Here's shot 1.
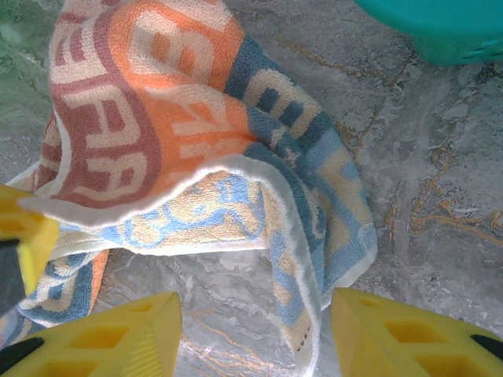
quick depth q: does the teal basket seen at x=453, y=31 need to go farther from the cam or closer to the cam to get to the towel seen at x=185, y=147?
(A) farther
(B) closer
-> A
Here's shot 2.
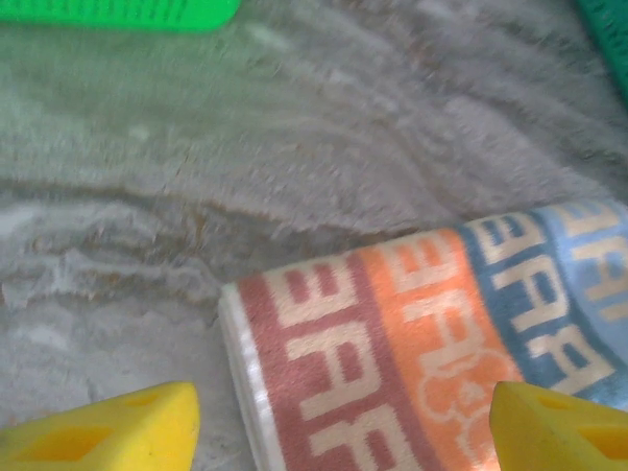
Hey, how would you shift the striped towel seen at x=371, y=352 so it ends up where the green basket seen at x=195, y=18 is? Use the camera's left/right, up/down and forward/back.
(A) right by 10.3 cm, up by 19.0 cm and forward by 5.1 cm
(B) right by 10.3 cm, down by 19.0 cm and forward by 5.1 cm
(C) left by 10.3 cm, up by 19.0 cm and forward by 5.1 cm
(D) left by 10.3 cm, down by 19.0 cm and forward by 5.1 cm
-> C
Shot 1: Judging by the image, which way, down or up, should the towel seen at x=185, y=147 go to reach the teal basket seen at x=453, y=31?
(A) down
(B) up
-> B
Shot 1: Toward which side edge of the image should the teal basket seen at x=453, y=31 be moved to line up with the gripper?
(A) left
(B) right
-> A
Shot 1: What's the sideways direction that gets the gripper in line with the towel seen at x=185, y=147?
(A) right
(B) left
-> B
